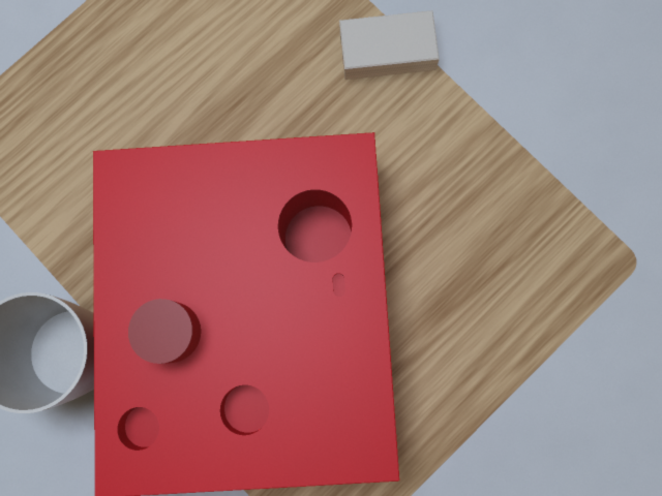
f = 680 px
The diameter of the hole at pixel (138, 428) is 21 mm.
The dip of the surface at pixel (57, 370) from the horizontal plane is 0°.
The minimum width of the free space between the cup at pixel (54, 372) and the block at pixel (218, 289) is 4 mm.
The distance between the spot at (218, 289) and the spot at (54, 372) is 129 mm.
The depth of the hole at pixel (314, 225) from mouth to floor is 41 mm.
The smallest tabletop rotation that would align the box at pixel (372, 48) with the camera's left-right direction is 6°.
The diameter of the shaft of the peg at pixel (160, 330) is 31 mm.
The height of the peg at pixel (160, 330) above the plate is 20 mm.
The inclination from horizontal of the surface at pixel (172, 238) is 0°.
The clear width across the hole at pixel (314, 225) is 38 mm.
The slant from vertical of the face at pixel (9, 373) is 6°.
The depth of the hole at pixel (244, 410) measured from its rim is 12 mm.
